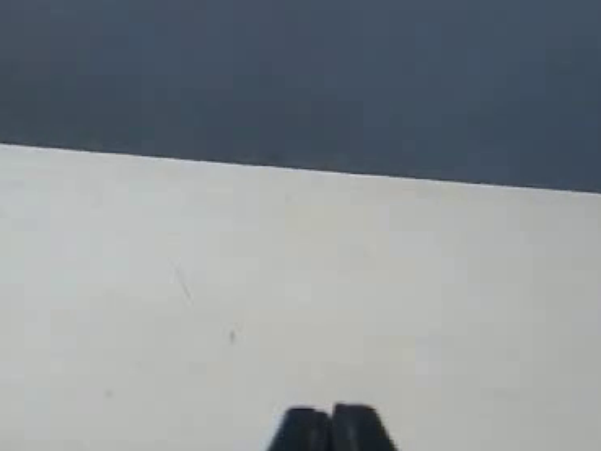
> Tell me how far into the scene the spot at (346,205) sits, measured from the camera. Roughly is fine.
63cm from the camera.
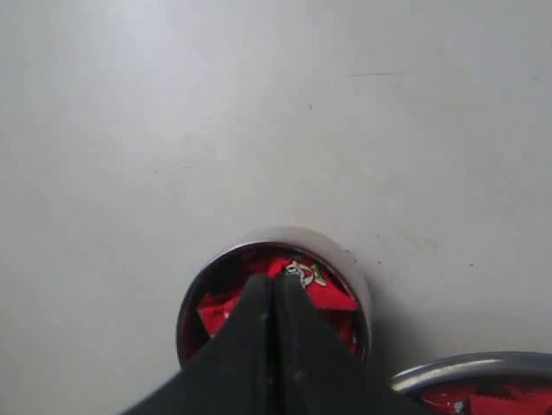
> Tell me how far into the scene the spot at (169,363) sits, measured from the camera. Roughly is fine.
24cm from the camera.
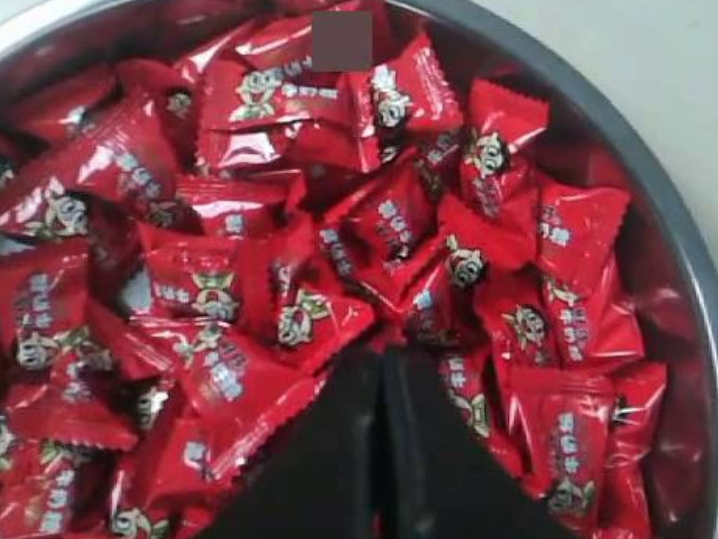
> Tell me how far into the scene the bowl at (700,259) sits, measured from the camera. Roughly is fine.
19cm from the camera.
